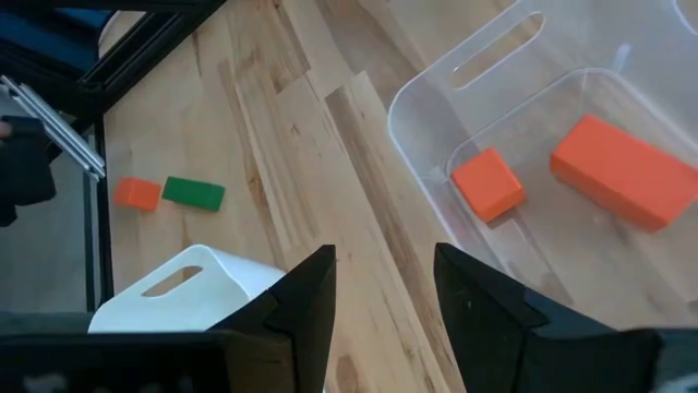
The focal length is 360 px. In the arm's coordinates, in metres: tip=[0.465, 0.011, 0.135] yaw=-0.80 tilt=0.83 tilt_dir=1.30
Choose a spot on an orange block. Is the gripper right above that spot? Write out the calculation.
Orange block: pixel (488, 185)
Going straight down, the gripper lands at: (477, 290)
Error right in the picture ≈ 0.018 m
Error up in the picture ≈ 0.056 m
Picture right, in the arm's axes = (cos(yaw), sin(yaw)) = (cos(-0.80), sin(-0.80)) = (0.697, -0.717)
Picture up, in the arm's axes = (-sin(yaw), cos(yaw)) = (0.717, 0.697)
Move = error right × picture right + error up × picture up = 0.018 × (0.697, -0.717) + 0.056 × (0.717, 0.697) = (0.053, 0.026) m
New position = tip + move = (0.465, 0.011) + (0.053, 0.026) = (0.518, 0.037) m
Length of the move = √(0.053² + 0.026²) = 0.059 m
Lined up (within 0.02 m)? 0.059 ≥ 0.02, so no
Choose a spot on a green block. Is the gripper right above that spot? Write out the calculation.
Green block: pixel (192, 192)
Going straight down, the gripper lands at: (477, 290)
Error right in the picture ≈ -0.260 m
Error up in the picture ≈ 0.102 m
Picture right, in the arm's axes = (cos(yaw), sin(yaw)) = (cos(-0.80), sin(-0.80)) = (0.697, -0.717)
Picture up, in the arm's axes = (-sin(yaw), cos(yaw)) = (0.717, 0.697)
Move = error right × picture right + error up × picture up = -0.260 × (0.697, -0.717) + 0.102 × (0.717, 0.697) = (-0.108, 0.258) m
New position = tip + move = (0.465, 0.011) + (-0.108, 0.258) = (0.357, 0.269) m
Length of the move = √((-0.108)² + 0.258²) = 0.280 m
Lined up (within 0.02 m)? 0.280 ≥ 0.02, so no
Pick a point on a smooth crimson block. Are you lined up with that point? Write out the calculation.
Smooth crimson block: pixel (136, 194)
Going straight down, the gripper lands at: (477, 290)
Error right in the picture ≈ -0.333 m
Error up in the picture ≈ 0.108 m
Picture right, in the arm's axes = (cos(yaw), sin(yaw)) = (cos(-0.80), sin(-0.80)) = (0.697, -0.717)
Picture up, in the arm's axes = (-sin(yaw), cos(yaw)) = (0.717, 0.697)
Move = error right × picture right + error up × picture up = -0.333 × (0.697, -0.717) + 0.108 × (0.717, 0.697) = (-0.155, 0.314) m
New position = tip + move = (0.465, 0.011) + (-0.155, 0.314) = (0.310, 0.325) m
Length of the move = √((-0.155)² + 0.314²) = 0.350 m
Lined up (within 0.02 m)? 0.350 ≥ 0.02, so no
